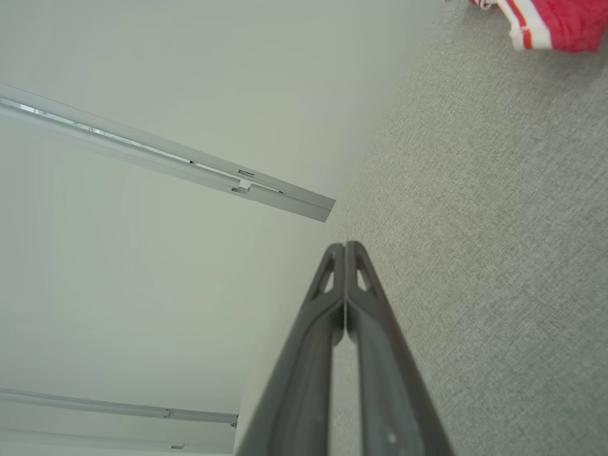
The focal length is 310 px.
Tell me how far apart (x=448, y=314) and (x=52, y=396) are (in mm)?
1462

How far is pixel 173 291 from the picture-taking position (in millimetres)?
919

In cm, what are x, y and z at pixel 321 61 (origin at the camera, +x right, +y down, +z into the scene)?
(3.5, -32.9, 61.7)

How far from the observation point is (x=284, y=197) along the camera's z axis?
2.574ft

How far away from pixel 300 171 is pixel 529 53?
0.592 metres

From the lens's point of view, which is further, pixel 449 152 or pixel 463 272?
pixel 449 152

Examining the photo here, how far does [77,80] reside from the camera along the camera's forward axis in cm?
63.2

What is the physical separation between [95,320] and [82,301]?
7.7cm

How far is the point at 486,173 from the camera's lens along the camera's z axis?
0.585ft

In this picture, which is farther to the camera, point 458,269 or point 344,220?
point 344,220

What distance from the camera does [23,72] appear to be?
62.0cm

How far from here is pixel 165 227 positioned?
2.654 ft

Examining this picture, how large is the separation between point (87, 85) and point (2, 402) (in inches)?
44.63

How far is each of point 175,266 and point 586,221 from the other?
890 mm

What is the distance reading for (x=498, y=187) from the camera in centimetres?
16.7

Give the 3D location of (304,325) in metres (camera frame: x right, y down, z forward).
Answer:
(0.000, 0.022, 0.072)

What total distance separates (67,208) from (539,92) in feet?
2.985

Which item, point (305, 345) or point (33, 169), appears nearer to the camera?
point (305, 345)

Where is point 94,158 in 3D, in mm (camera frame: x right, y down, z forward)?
(-448, -149, 710)

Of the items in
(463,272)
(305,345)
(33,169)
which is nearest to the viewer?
(305,345)

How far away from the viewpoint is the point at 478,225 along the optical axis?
17.3cm

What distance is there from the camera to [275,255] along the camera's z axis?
0.880 metres

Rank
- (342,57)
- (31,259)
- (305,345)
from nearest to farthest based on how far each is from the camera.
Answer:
(305,345) → (342,57) → (31,259)
